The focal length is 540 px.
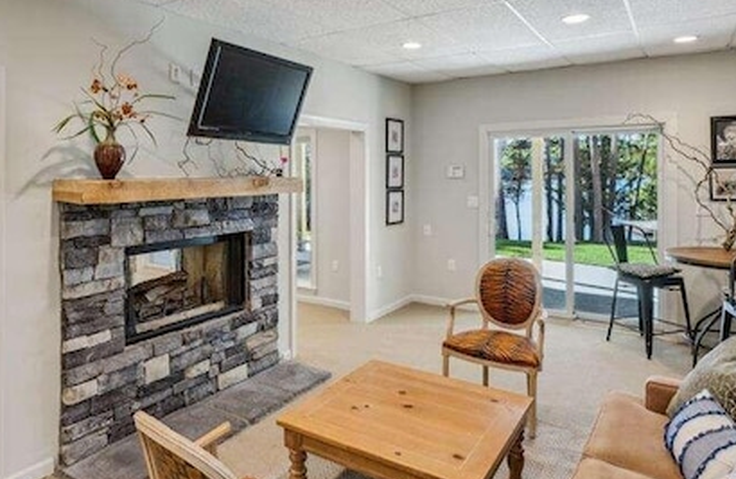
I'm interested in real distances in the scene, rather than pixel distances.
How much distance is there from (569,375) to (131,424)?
10.2ft

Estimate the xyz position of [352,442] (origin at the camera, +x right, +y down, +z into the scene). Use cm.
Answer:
(-8, 80, 221)

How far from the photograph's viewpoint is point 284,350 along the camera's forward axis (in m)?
4.34

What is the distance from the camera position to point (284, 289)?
4.32 metres

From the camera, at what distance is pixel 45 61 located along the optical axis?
2.45 m

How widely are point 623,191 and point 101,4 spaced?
4.77 m

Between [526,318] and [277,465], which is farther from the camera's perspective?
[526,318]

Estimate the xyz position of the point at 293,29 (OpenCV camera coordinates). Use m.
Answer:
(-0.53, -1.49, 3.67)

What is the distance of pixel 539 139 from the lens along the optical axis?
5720 mm

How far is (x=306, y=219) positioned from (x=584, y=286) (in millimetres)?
3086

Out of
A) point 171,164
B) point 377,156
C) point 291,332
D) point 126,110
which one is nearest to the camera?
point 126,110

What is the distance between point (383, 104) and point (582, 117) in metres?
1.90

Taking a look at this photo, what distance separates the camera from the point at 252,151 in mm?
3903

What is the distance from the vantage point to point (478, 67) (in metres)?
5.26

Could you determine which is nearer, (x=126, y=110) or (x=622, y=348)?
(x=126, y=110)

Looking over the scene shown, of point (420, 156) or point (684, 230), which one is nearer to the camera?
point (684, 230)

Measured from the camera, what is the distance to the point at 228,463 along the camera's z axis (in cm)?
284

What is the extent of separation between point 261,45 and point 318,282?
3.15 meters

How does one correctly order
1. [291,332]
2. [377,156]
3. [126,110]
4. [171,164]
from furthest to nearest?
[377,156], [291,332], [171,164], [126,110]

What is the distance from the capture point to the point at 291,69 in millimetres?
3404

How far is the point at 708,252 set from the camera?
4547 millimetres

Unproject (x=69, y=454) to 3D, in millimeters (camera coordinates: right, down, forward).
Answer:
(-1551, 1114, 2668)

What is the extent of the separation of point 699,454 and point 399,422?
1.04m
